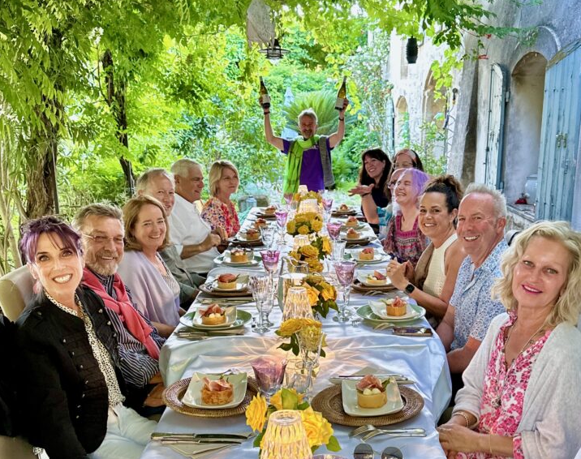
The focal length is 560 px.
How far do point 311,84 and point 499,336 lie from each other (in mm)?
13804

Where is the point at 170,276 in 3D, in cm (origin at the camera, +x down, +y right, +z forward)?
(24, -60, 283)

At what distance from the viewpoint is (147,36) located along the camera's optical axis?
4.13 meters

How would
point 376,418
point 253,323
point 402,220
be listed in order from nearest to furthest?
point 376,418 < point 253,323 < point 402,220

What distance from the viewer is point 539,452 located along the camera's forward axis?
1.42 metres

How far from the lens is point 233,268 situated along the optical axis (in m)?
3.11

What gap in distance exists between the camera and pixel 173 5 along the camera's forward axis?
3.93 meters

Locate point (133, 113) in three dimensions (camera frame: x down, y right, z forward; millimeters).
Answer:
(-1012, -1366, 4890)

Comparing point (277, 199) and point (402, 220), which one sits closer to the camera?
point (402, 220)

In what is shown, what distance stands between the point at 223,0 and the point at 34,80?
1725 mm

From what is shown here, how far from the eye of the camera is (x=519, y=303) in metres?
1.62

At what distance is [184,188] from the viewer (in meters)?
4.03

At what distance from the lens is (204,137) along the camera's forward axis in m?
8.21

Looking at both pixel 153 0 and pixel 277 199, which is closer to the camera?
pixel 153 0

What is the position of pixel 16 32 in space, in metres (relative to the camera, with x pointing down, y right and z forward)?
(-0.89, -1.24, 2.54)

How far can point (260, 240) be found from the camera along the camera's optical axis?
390 cm

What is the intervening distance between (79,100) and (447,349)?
10.5ft

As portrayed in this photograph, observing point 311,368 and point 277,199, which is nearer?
point 311,368

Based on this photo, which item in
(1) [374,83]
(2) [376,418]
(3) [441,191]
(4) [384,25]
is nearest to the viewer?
(2) [376,418]

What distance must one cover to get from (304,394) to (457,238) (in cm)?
145

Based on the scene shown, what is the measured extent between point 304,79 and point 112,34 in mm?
11250

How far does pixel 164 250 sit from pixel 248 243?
798 millimetres

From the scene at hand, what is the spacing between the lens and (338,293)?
2.33 m
